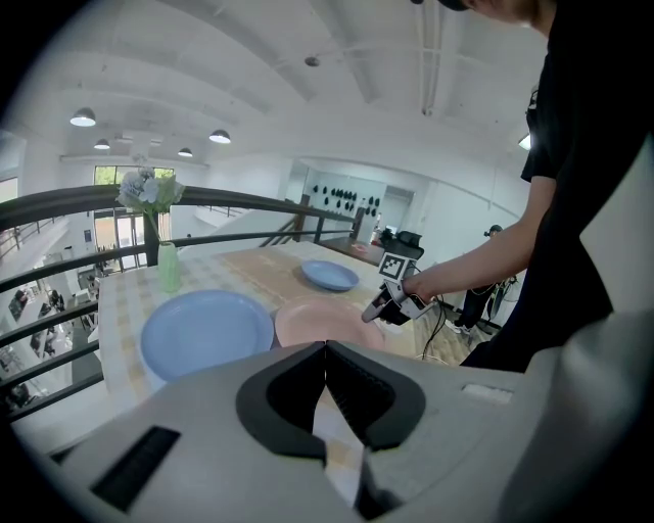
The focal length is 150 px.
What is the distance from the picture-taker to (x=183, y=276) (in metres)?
0.388

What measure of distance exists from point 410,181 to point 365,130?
1573 millimetres

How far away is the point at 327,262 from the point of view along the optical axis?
761 millimetres

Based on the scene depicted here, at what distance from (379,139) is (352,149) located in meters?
0.578

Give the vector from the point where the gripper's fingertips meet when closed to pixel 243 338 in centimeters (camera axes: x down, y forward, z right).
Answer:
(9.9, 16.4, -17.4)

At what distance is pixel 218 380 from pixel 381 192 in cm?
482.9

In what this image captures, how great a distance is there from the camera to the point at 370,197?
14.070 ft

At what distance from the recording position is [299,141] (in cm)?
303.9

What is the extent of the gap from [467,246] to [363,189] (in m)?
3.168

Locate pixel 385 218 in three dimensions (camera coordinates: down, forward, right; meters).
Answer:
(-1.302, 4.210, 1.714)

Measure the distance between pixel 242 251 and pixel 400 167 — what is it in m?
3.023

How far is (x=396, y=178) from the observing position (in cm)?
332.5

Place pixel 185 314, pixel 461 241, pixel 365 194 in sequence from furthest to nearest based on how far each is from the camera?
pixel 365 194 > pixel 461 241 > pixel 185 314

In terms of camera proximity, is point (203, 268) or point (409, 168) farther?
point (409, 168)

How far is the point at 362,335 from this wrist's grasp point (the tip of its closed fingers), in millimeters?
318

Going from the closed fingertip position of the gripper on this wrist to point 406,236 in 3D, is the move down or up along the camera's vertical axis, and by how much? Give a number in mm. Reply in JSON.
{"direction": "up", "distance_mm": 382}

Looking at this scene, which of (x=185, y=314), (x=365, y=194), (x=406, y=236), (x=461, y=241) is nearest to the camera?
(x=185, y=314)

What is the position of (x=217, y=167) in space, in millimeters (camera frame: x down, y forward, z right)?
(-3413, 4301, -3853)

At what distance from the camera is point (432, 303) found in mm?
293

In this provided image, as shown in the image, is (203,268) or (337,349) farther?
(203,268)

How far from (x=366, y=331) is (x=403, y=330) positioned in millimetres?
145

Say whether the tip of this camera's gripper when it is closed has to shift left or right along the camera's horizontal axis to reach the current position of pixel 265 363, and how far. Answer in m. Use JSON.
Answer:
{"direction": "left", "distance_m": 0.041}

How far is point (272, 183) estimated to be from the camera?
12.285 ft

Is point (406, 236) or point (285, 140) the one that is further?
point (285, 140)

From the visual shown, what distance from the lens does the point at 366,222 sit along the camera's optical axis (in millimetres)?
4551

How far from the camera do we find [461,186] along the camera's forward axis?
205.2cm

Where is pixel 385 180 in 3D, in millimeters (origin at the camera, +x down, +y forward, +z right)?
(-2230, 3726, 1598)
